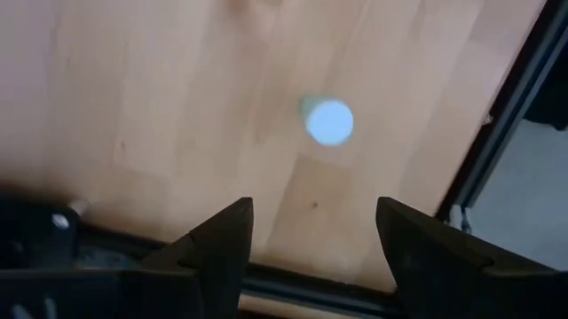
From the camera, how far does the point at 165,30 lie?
0.200 m

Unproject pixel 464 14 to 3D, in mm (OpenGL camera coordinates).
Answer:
(135, 112, -215)

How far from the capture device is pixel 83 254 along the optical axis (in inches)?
8.64

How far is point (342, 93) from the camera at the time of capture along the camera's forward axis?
224 mm

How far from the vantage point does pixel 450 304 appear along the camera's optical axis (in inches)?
2.41

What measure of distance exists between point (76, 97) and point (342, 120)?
0.625 feet

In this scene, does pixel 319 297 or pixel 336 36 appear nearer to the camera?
pixel 336 36

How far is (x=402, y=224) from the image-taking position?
0.081 meters

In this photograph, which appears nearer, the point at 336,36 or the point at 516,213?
the point at 336,36

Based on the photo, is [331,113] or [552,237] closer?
[331,113]

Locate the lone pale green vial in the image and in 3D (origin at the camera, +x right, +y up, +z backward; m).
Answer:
(330, 121), at (0.026, 0.024, -0.169)

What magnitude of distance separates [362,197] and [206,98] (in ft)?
0.506

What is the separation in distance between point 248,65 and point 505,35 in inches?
7.96

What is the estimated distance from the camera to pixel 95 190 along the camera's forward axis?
228 millimetres

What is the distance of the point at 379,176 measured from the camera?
24.9 centimetres

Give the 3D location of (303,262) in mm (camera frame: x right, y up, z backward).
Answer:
(15, -94, -267)

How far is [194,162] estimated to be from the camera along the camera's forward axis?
230 mm

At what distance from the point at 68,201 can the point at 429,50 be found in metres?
0.309
